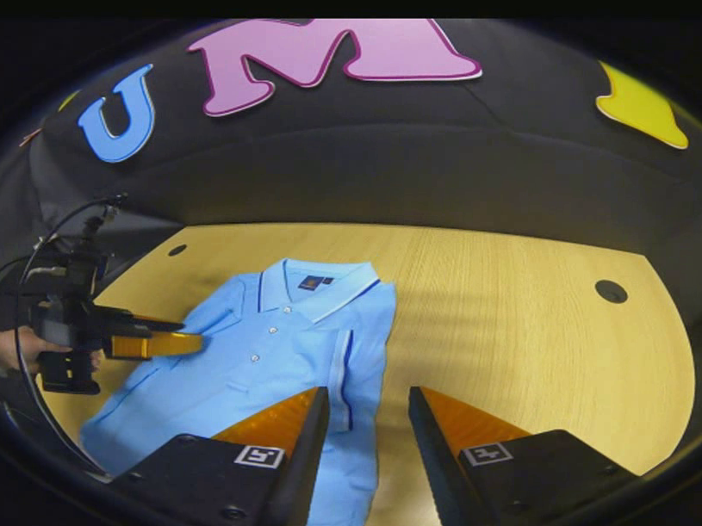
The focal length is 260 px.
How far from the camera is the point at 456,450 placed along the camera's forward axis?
0.207 ft

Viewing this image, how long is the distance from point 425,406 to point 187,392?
0.986 ft

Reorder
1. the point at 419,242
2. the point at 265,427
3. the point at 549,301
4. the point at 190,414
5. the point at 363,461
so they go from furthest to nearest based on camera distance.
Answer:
the point at 419,242 > the point at 549,301 > the point at 190,414 > the point at 363,461 > the point at 265,427

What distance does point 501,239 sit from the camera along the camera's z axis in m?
0.412

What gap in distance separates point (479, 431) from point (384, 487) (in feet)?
0.520

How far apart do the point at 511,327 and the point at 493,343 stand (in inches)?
1.48

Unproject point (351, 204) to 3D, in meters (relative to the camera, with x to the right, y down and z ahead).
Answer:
(-0.001, -0.124, 0.472)

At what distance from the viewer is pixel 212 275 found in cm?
44.3

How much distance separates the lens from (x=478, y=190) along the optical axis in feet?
1.184

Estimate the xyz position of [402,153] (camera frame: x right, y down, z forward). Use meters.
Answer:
(0.072, -0.186, 0.346)

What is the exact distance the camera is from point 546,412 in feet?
0.525

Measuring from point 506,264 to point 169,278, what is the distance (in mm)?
656

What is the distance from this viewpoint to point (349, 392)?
230 millimetres

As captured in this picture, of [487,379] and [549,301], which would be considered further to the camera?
[549,301]

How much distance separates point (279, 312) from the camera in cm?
33.4

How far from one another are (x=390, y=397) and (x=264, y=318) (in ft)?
0.657

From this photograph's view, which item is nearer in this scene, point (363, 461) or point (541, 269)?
point (363, 461)

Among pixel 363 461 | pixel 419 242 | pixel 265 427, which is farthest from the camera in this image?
pixel 419 242

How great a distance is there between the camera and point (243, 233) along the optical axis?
21.85 inches

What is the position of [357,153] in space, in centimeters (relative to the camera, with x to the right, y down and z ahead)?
(0.7, -19.3, 36.6)

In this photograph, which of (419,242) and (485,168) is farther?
(419,242)

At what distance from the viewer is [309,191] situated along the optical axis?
46.6 cm

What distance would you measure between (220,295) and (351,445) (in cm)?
32.1
